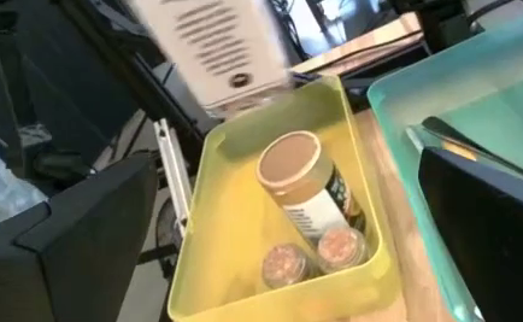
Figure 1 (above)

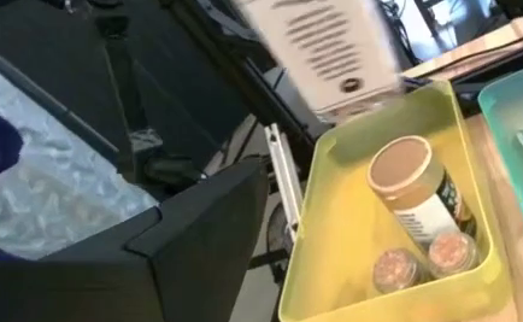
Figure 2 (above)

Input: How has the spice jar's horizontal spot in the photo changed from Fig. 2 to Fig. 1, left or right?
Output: left
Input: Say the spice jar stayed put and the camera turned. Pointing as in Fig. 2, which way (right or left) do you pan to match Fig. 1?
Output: right
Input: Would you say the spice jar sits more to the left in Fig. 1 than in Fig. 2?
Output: yes
